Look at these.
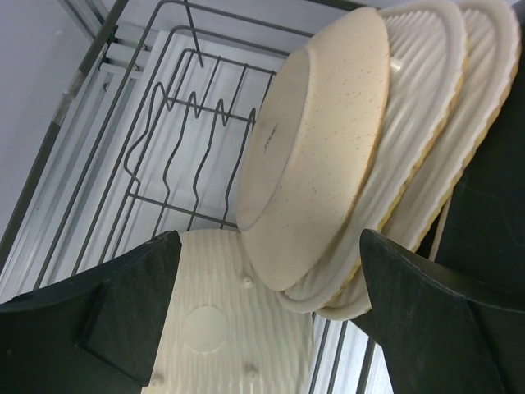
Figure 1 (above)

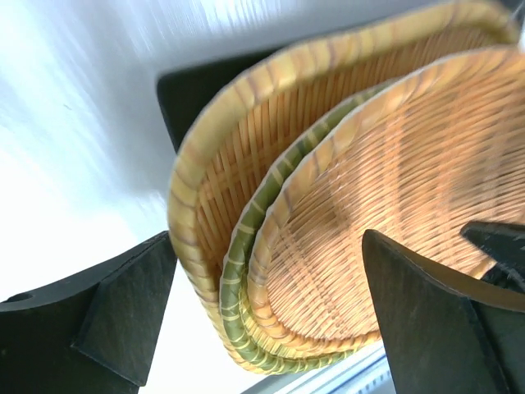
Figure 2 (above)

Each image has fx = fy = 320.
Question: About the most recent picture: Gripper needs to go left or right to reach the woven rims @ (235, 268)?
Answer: Left.

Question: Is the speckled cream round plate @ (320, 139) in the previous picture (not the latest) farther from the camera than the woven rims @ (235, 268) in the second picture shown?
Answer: Yes.

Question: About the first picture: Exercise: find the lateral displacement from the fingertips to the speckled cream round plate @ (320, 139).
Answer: Right 26 millimeters.

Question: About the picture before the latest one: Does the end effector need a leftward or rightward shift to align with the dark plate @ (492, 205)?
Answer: Right.

